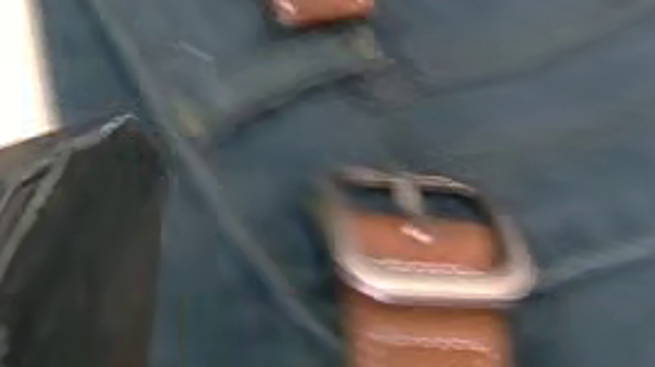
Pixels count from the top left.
How far should the jaws open to grab the silver metal buckle?
about 40 millimeters
